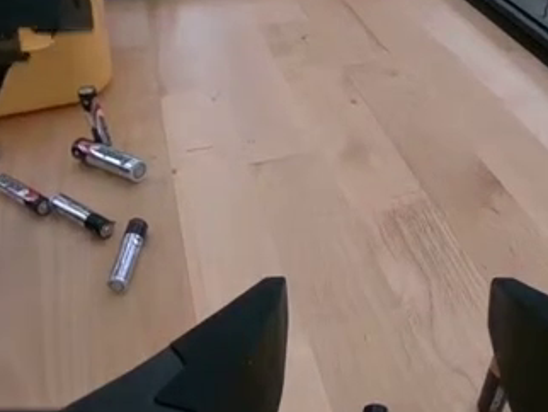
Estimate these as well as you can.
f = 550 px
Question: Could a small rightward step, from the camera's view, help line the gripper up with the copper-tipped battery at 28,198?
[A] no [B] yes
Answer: [A]

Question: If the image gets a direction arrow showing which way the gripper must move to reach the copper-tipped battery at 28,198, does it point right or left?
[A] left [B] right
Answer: [A]

